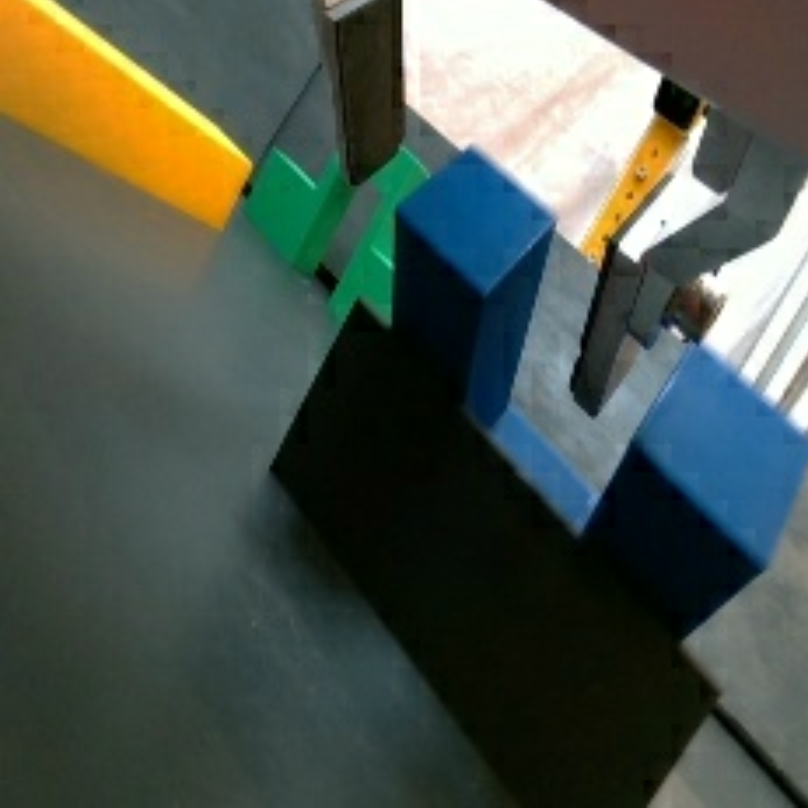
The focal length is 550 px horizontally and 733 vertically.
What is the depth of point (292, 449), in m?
0.16
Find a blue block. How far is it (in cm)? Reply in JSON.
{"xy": [470, 243], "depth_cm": 13.2}
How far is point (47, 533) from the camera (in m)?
0.09
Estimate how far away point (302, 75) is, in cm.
56.0
